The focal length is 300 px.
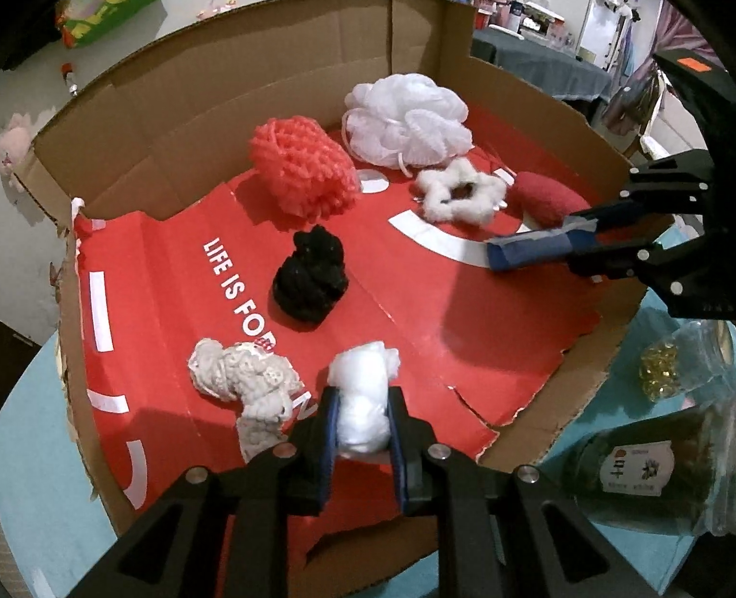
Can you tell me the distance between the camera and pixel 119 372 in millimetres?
105

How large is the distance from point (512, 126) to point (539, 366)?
217 mm

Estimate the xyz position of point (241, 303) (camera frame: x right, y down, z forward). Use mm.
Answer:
(-72, 2, 158)

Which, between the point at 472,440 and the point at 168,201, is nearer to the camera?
the point at 472,440

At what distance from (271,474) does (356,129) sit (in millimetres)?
204

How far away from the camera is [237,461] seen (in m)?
0.111

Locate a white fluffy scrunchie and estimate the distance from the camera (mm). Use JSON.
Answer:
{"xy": [458, 192], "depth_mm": 191}

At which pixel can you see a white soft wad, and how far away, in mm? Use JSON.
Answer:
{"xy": [365, 401], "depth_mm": 105}

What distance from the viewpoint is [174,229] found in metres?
0.187

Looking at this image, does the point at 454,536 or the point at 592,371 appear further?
the point at 592,371

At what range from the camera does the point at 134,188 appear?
0.501 ft

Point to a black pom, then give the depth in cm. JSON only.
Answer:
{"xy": [312, 279], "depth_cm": 13.2}

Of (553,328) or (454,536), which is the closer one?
(454,536)

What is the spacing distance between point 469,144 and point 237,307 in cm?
19.5

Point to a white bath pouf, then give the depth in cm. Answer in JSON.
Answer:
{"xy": [410, 120], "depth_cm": 17.4}

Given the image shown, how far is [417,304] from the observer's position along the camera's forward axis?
0.156 meters

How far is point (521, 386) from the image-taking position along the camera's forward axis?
0.421ft

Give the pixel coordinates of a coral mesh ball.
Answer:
[302,168]

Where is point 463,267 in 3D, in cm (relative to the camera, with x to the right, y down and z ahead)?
(5.7, -1.9, 16.8)

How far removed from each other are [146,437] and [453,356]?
15.6 centimetres

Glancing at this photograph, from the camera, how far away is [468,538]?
4.3 centimetres

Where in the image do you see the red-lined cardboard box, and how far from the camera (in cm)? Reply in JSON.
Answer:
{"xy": [180, 132], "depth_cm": 15.0}

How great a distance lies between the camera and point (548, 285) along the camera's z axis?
0.163 metres
